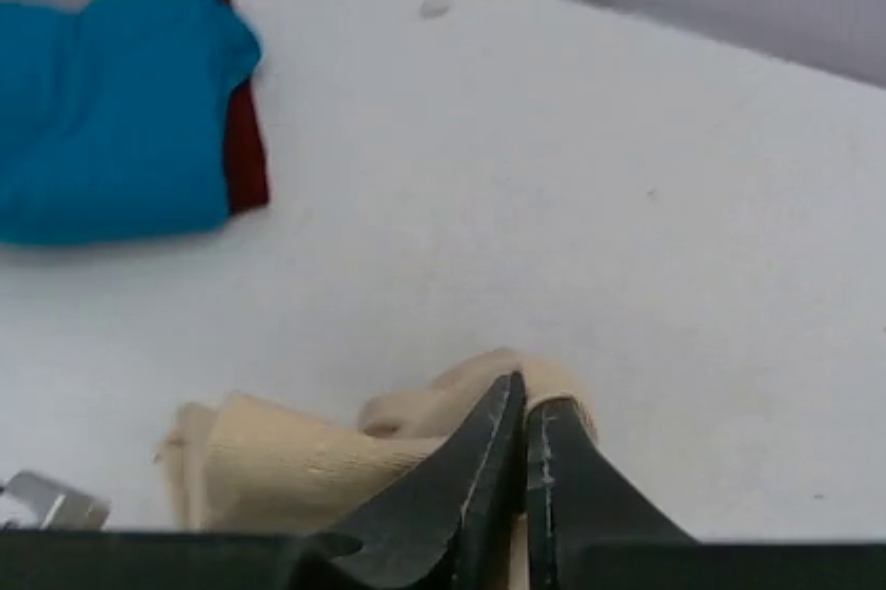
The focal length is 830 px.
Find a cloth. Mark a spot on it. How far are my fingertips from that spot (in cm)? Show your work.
Where the fingertips would meet: at (526, 397), depth ≈ 14.9 cm
Cloth: at (58, 125), depth ≈ 57.8 cm
Forward = object depth − fingertip depth = 57.8 − 14.9 = 42.9 cm
Right of the fingertips ≈ -34.9 cm
Down from the fingertips ≈ -14.4 cm
Distance = √(forward² + right² + down²) = √(42.9² + (-34.9)² + (-14.4)²) = 57.1 cm
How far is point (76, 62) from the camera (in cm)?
59.5
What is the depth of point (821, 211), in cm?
65.1
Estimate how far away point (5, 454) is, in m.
0.567
